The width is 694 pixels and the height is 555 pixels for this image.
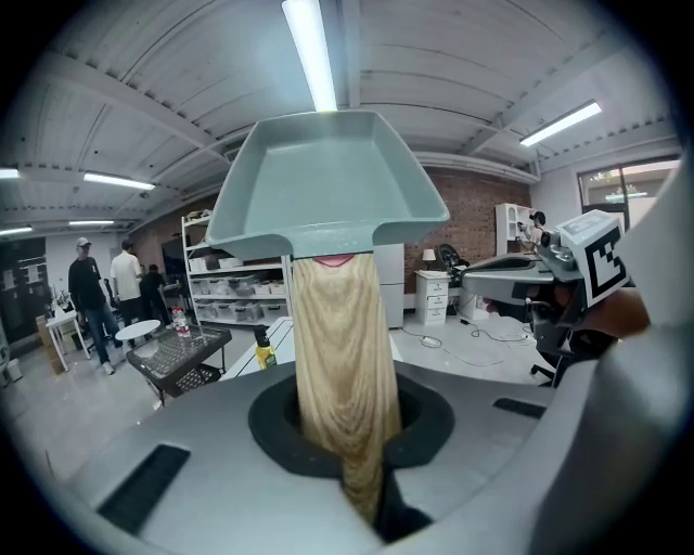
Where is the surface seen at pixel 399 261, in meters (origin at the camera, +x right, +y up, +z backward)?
(0.718, 0.178, -2.056)

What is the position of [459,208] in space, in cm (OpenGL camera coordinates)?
(205.4, 119.7, -245.4)

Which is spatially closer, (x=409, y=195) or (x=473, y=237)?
(x=409, y=195)

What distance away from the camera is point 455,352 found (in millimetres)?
1563

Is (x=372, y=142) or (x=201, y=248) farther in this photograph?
(x=201, y=248)

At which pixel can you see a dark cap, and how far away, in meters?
(261, 335), 0.396 meters

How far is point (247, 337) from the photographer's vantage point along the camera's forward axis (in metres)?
2.125

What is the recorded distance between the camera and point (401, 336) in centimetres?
207.2

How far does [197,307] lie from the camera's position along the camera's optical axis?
92.40 inches

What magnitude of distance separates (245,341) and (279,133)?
2532 millimetres

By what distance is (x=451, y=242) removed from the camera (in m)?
2.575

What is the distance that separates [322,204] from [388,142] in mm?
103

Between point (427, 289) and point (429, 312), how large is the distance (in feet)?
1.177

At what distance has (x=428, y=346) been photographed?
1.777 metres

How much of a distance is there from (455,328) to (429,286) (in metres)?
0.751

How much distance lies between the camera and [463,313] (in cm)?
241.4

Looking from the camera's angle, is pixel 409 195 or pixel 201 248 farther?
pixel 201 248

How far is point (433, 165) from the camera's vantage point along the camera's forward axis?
7.087 feet
